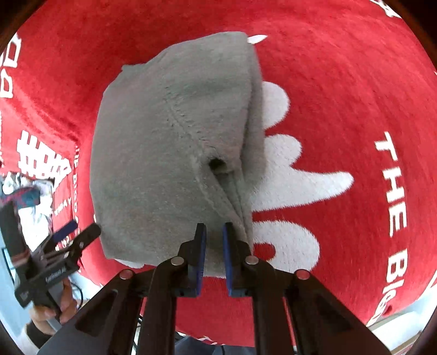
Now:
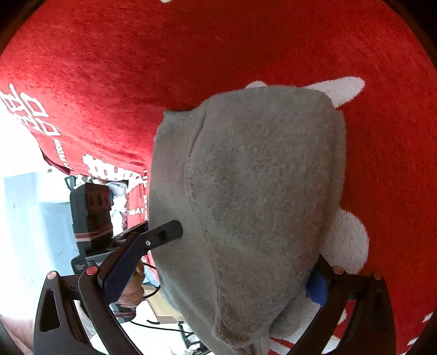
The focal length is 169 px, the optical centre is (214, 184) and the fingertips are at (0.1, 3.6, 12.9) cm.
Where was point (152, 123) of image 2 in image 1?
[105, 81]
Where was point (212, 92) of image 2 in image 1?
[171, 42]
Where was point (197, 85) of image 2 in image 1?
[159, 38]
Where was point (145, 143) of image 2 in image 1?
[89, 108]
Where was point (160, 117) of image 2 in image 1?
[117, 72]
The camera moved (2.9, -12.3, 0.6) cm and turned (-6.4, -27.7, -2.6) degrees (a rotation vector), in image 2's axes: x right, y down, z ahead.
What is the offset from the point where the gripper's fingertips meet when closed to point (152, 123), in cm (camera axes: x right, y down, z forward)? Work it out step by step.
Same point in image 1: (105, 81)
Lens distortion: too large to triangulate
Depth ≈ 24.5 cm
Right of the camera ≈ -9.9 cm
Down from the camera ≈ -9.8 cm
From the fingertips = (right, down, depth) - fingertips = (-9.9, -9.8, 24.5) - (0.1, 3.6, 12.9) = (-10.0, -13.4, 11.6) cm
Between the fingers? no
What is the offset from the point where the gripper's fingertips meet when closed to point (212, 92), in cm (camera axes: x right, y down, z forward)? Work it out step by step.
Same point in image 1: (171, 42)
Lens distortion: too large to triangulate
Depth ≈ 17.9 cm
Right of the camera ≈ -0.3 cm
Down from the camera ≈ -11.0 cm
From the fingertips = (right, down, depth) - fingertips = (-0.3, -11.0, 17.9) - (0.1, 3.6, 12.9) = (-0.4, -14.6, 5.0) cm
Between the fingers? no
